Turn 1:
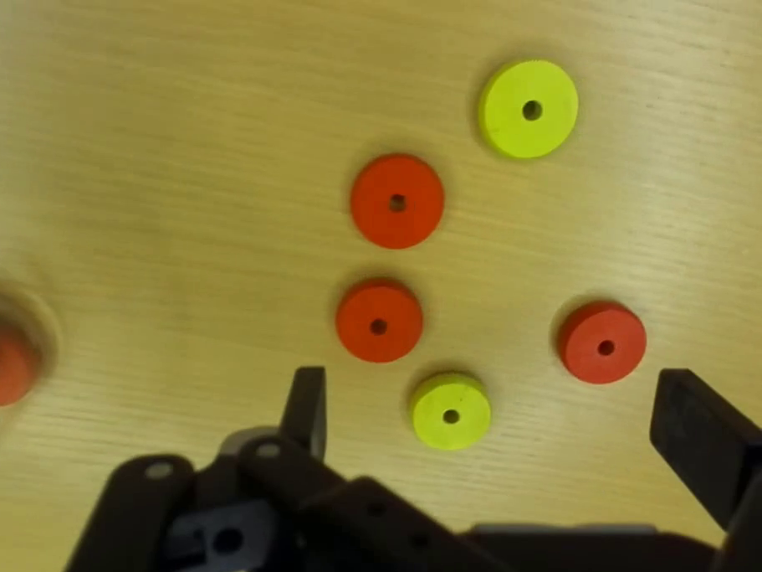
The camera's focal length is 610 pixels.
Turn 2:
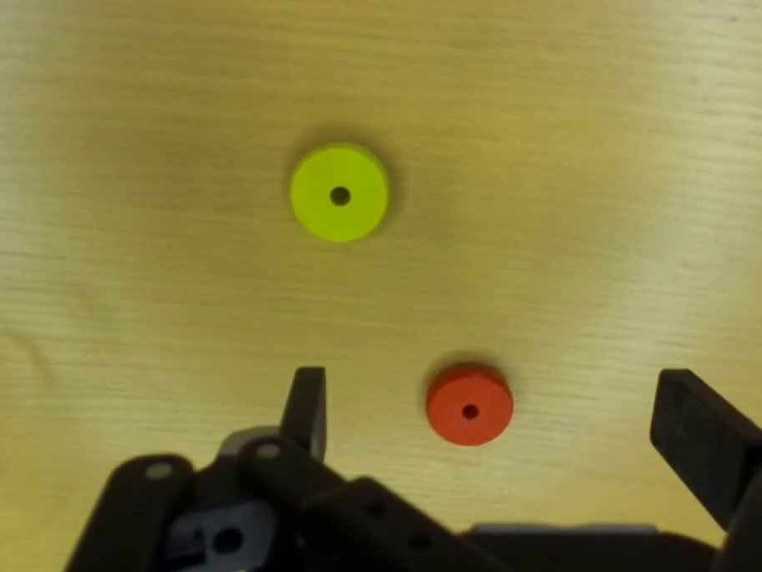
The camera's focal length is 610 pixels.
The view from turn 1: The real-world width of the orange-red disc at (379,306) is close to 3.7 cm.
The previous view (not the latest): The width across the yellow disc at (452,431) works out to 3.6 cm.
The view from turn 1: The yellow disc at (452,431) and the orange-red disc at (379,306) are 7.0 cm apart.
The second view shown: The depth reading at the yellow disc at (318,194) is 22.5 cm.
